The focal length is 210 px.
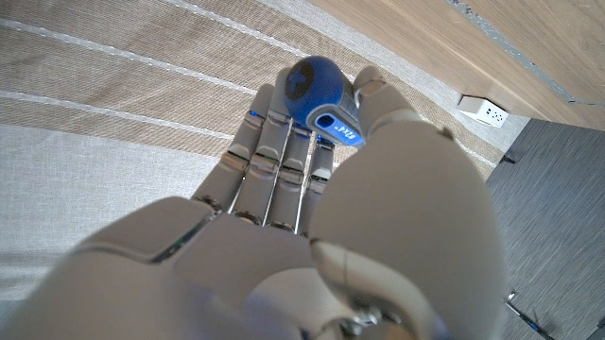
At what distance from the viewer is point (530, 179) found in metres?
1.445

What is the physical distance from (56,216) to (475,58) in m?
0.939

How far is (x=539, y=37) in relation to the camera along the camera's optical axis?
28.2cm

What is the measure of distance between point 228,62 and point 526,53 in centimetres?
52.7

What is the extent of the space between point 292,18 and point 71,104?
18.28 inches

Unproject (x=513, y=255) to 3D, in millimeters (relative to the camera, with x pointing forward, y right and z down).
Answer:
(1458, 1440, 501)

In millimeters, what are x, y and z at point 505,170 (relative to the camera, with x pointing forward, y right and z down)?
(1564, 1482, -48)

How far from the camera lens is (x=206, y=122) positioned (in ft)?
1.581

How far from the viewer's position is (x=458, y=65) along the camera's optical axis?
0.475 m

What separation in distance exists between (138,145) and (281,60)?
36.1 cm

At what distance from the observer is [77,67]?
385mm

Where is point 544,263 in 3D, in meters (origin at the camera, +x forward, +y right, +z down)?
(1.335, 1.517, 0.508)

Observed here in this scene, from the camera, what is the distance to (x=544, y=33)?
0.272 m

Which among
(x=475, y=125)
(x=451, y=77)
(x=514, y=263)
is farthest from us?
(x=514, y=263)

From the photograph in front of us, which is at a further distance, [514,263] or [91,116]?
[514,263]

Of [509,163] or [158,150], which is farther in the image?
[509,163]

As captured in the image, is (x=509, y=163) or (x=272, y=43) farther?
(x=509, y=163)

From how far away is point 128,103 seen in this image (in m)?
0.427

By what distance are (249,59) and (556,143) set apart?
6.498 feet

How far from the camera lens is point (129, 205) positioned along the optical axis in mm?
504

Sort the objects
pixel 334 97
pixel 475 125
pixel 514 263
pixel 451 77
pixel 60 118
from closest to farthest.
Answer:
pixel 334 97 → pixel 60 118 → pixel 451 77 → pixel 475 125 → pixel 514 263

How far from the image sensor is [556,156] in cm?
136.4

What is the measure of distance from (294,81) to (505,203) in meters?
2.056
